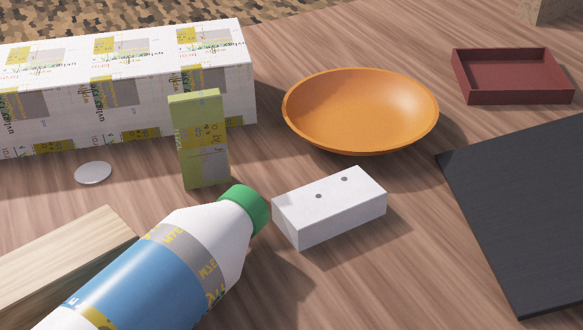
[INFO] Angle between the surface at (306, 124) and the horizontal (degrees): 32
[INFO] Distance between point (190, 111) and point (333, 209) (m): 0.106
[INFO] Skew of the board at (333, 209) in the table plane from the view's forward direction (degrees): 62
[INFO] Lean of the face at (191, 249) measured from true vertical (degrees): 61
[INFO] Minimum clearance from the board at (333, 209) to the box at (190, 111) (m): 0.047
